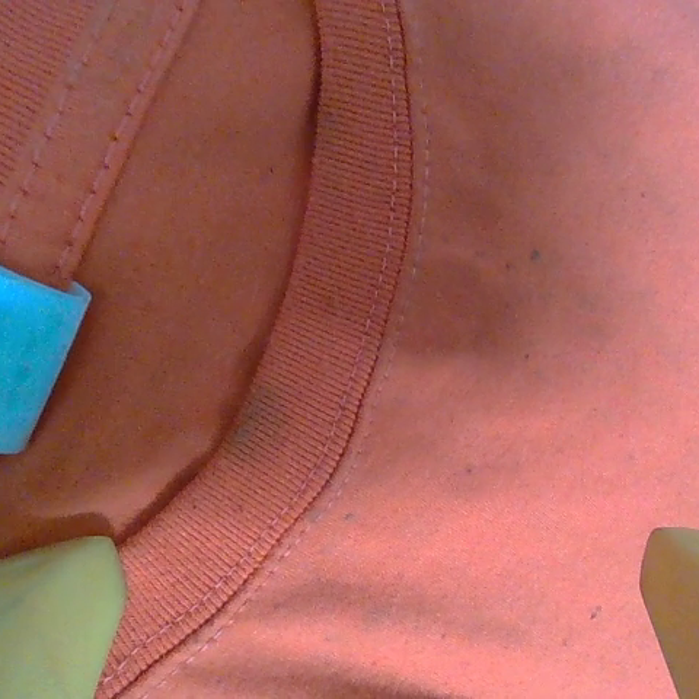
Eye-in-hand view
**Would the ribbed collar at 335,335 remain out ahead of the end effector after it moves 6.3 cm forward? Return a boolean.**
False

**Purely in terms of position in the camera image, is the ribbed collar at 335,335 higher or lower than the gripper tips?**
Higher

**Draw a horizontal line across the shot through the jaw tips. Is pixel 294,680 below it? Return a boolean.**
True

